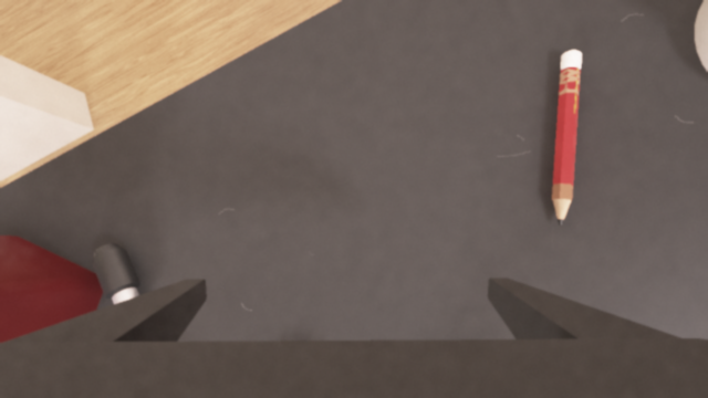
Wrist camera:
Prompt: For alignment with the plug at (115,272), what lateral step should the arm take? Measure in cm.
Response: 15.2 to the left

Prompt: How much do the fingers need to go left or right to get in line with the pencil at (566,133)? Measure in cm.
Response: 11.8 to the right

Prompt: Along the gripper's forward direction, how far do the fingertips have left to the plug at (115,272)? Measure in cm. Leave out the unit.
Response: 10.5

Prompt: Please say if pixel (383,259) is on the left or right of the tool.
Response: right

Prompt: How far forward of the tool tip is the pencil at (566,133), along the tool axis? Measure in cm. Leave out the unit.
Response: 7.4

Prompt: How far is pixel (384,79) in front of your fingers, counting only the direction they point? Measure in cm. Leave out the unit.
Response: 11.9

